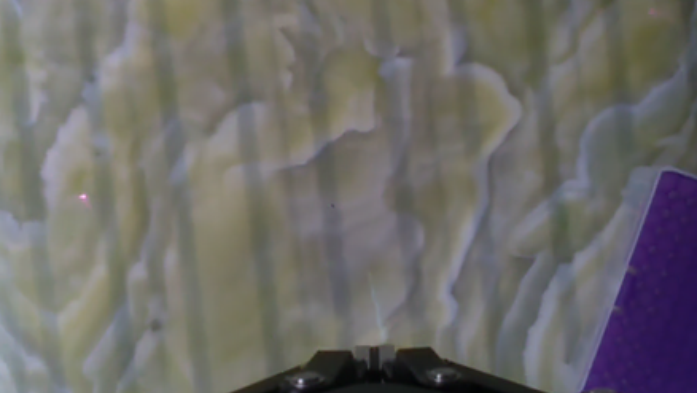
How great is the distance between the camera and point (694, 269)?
1.069 feet

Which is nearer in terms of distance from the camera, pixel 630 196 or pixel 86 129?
pixel 630 196

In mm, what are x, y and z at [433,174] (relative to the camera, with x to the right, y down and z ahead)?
(45, -12, 379)

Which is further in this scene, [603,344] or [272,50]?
[272,50]

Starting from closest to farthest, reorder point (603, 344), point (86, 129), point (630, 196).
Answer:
point (603, 344), point (630, 196), point (86, 129)

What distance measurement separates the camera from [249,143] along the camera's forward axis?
1.268 feet

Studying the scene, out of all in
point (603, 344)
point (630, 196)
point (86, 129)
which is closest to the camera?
point (603, 344)

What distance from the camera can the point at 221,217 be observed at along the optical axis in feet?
1.281

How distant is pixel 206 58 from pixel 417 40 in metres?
0.113

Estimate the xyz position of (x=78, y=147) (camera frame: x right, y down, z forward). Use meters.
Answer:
(-0.144, -0.027, 0.394)

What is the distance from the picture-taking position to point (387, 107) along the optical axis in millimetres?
378

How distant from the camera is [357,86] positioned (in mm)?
379

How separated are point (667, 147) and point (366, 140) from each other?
0.157m

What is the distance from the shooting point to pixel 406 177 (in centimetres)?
38.0

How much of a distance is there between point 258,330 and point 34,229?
13.2 cm

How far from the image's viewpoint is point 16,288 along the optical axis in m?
0.403

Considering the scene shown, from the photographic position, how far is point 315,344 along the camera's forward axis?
39.1 centimetres

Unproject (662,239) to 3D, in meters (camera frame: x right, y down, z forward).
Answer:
(0.145, 0.020, 0.326)

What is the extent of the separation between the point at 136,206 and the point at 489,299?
0.641ft

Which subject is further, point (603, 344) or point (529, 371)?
point (529, 371)

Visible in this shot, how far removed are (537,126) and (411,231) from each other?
8.6 centimetres

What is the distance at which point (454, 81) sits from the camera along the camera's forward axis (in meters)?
0.374

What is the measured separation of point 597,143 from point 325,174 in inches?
5.68
